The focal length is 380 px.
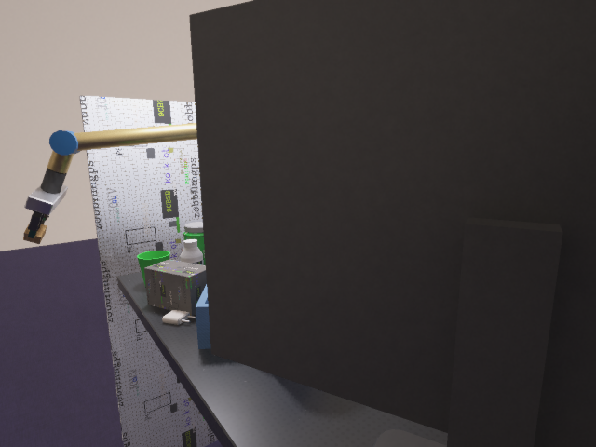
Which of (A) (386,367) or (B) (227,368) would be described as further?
(B) (227,368)

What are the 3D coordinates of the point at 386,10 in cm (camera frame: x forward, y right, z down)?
(27.5, 6.4, -15.5)

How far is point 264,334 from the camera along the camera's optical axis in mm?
392

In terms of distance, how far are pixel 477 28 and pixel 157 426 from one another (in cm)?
151.2

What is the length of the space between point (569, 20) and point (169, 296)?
0.746 metres

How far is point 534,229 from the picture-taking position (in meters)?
0.230

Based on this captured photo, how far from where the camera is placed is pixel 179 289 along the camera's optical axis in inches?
29.70

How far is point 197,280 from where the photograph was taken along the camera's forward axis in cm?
75.7

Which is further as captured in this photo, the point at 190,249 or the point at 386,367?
the point at 190,249

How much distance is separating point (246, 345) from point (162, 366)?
105.9cm

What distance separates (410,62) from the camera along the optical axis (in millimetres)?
273

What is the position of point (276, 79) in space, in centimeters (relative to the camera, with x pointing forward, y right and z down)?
(33.1, -2.0, -12.5)

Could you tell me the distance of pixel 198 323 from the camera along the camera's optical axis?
0.622 m

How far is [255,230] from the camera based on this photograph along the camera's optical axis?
373mm

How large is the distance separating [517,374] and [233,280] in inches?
10.49

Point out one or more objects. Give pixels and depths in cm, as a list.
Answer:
- box (175, 285): 75.8 cm
- plug (177, 318): 71.6 cm

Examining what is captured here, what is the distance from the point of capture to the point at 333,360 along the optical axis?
35.5 cm

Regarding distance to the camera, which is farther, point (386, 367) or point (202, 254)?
point (202, 254)
